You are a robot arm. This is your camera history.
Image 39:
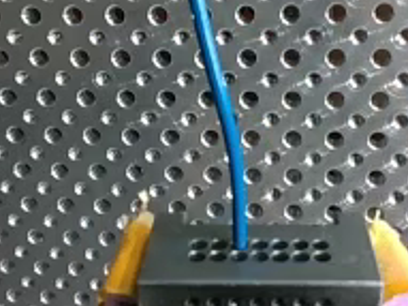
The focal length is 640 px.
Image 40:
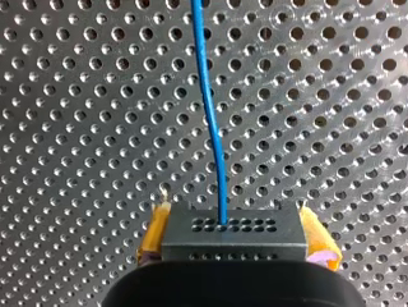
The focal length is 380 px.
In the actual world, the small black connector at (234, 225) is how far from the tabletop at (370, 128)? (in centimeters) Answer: 19.3 cm.
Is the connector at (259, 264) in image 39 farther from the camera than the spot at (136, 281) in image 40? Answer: Yes.
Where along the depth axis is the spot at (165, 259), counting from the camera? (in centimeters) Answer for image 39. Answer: 11.0 cm.
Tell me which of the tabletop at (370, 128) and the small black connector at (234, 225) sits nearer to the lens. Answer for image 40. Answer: The small black connector.
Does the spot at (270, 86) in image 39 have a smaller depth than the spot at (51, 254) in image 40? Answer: Yes.
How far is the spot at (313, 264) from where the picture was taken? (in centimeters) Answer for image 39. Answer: 10.6 cm.
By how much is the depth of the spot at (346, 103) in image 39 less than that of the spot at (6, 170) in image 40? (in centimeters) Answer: 4.6 cm.
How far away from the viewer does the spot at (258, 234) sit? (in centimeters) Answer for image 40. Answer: 10.6 cm.
